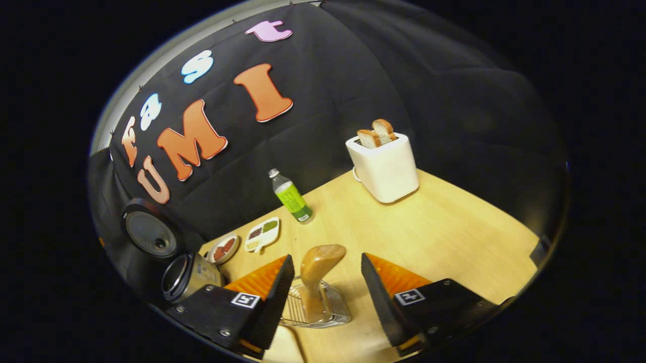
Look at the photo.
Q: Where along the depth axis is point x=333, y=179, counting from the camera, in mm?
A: about 703 millimeters
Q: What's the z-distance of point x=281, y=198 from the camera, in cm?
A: about 45.1 centimeters
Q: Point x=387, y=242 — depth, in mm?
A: about 285 millimeters
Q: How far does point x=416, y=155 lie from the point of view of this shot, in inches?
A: about 29.1 inches
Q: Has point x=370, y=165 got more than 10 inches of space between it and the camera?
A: yes
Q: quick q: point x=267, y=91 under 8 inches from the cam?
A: no
